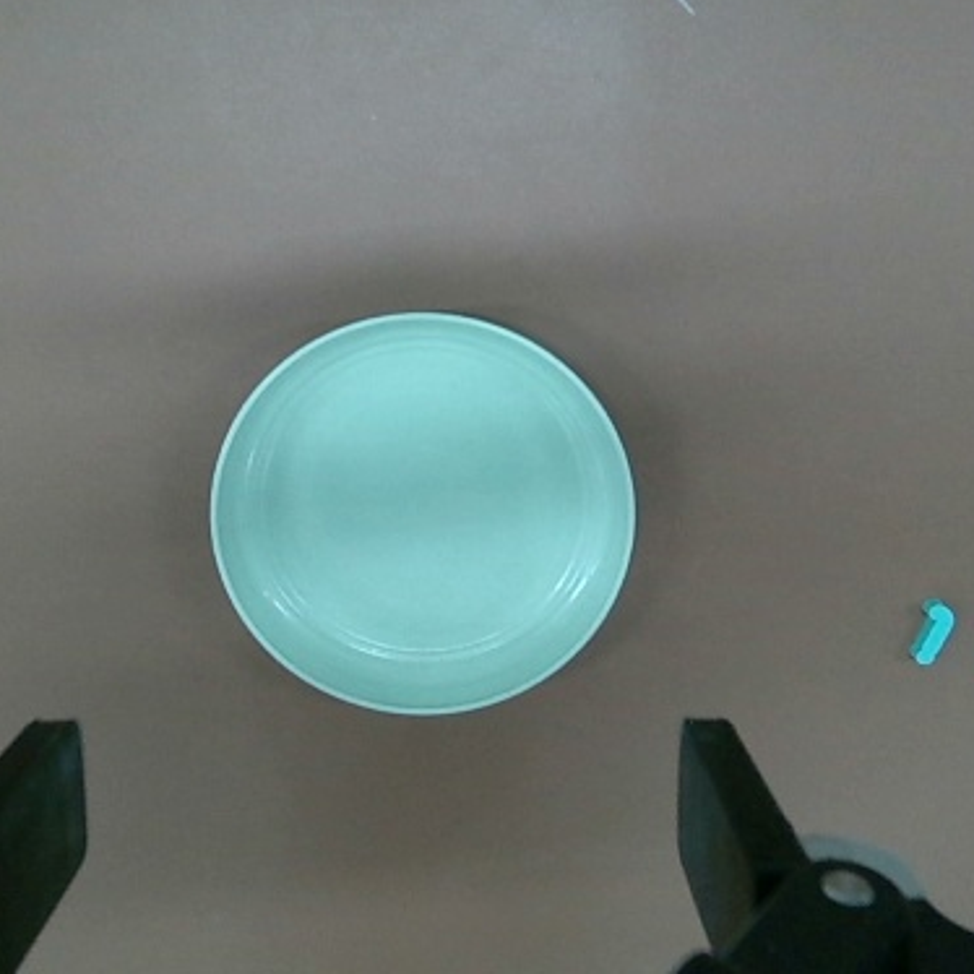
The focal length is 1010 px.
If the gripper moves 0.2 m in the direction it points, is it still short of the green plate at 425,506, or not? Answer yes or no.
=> yes
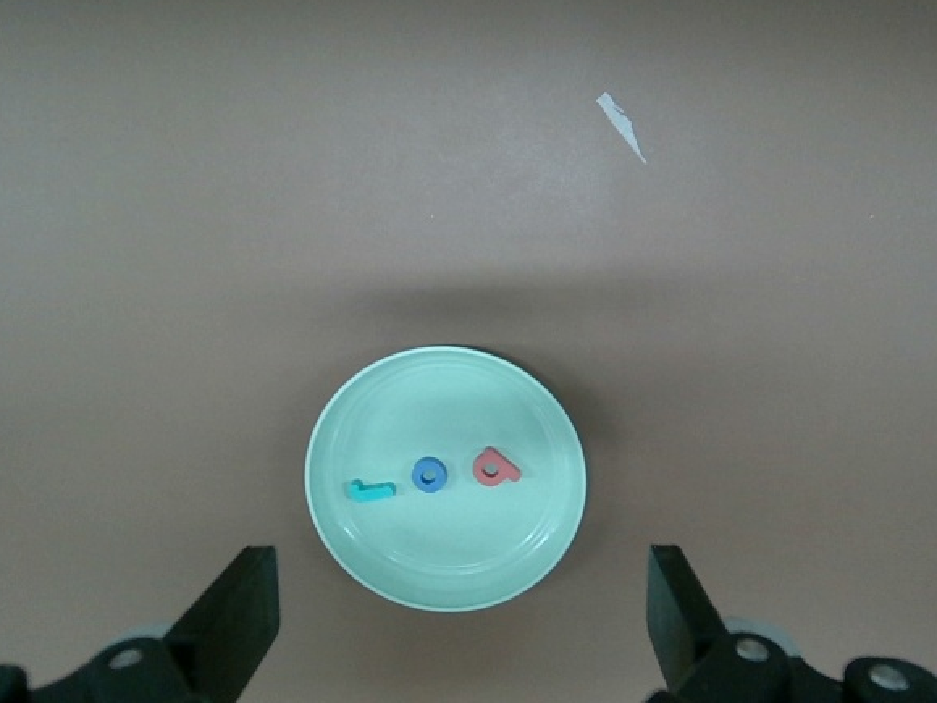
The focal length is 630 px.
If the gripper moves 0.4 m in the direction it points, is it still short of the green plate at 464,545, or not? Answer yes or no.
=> no
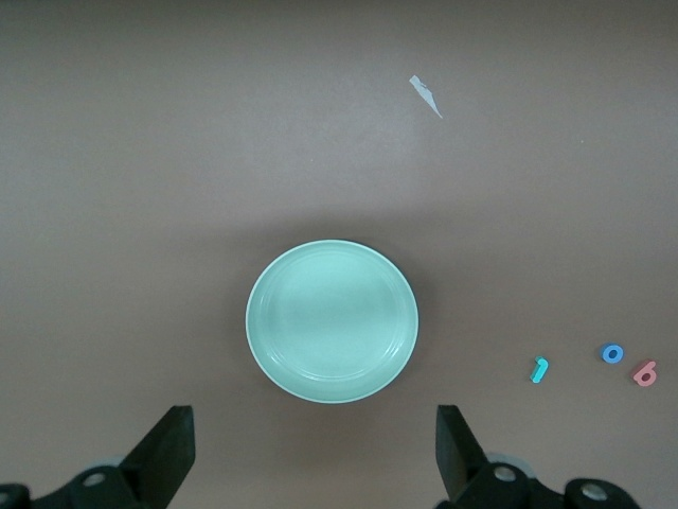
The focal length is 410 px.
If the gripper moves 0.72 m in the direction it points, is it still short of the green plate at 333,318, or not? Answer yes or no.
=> no
